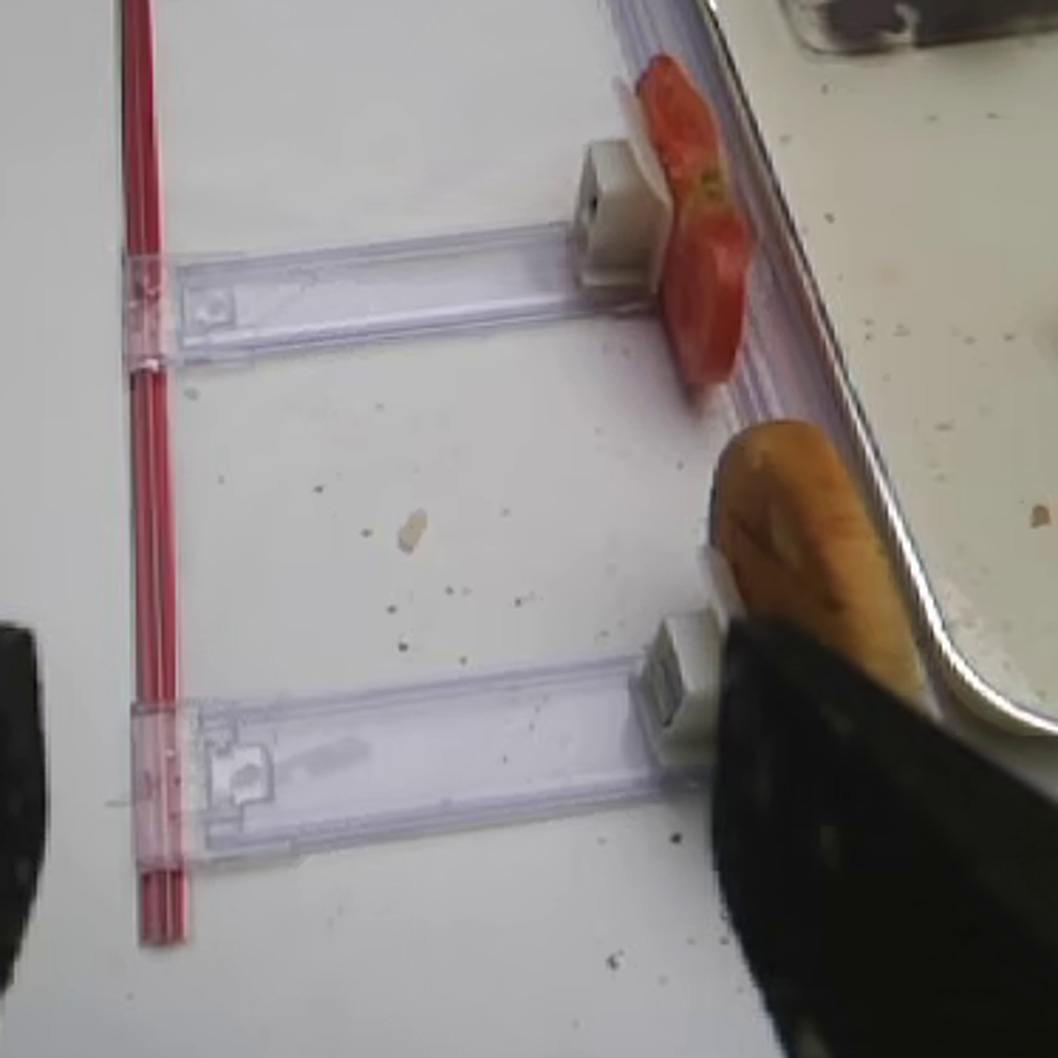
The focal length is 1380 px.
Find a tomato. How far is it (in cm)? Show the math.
Pixel: (711, 250)
Edge pixels: (697, 389), (710, 211)
Size in the image = sqrt((710 - 697)^2 + (389 - 211)^2) = 178 px
Physical size ≈ 4.6 cm
Depth = focal length * physical size / size in the image = 1380 * 4.6 / 178 = 35.7 cm
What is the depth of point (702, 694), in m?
0.294
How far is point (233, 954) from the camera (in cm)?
31.0
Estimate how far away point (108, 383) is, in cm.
39.4
